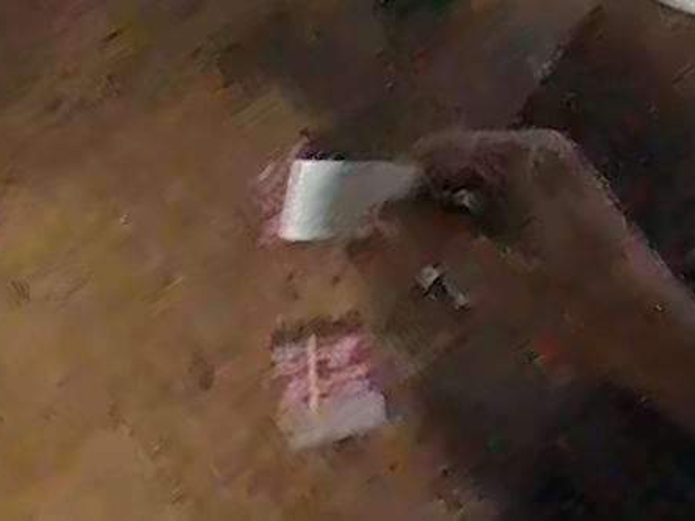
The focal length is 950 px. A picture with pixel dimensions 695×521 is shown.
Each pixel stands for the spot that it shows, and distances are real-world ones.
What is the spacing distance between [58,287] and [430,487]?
0.837 ft

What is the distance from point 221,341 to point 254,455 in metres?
0.086

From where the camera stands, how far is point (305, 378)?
495mm

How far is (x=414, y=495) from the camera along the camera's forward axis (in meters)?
0.490

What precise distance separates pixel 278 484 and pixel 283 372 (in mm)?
56

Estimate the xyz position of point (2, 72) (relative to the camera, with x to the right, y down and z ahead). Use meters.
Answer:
(-0.237, -0.129, 0.658)

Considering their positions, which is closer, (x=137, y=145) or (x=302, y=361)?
(x=302, y=361)

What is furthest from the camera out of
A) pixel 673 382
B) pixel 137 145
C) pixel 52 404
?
pixel 137 145

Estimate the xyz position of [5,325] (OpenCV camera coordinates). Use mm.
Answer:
(-204, 39, 572)

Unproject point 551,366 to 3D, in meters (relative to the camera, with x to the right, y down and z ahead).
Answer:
(0.111, 0.058, 0.514)

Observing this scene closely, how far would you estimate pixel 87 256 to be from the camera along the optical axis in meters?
0.588

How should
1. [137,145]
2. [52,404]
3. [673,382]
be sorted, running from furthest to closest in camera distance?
1. [137,145]
2. [52,404]
3. [673,382]

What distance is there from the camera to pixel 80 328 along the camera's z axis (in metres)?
0.561

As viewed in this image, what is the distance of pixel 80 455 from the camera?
0.519 meters

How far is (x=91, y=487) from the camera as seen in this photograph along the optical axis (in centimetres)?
51.2

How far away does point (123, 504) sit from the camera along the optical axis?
0.504 metres

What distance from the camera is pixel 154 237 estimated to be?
0.586 m

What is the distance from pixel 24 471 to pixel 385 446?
19.6 cm

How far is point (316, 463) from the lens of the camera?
19.05 inches

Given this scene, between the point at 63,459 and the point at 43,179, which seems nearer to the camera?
the point at 63,459

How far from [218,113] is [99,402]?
221 millimetres

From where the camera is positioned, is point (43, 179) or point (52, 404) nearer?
point (52, 404)

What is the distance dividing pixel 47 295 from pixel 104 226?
5.5 centimetres
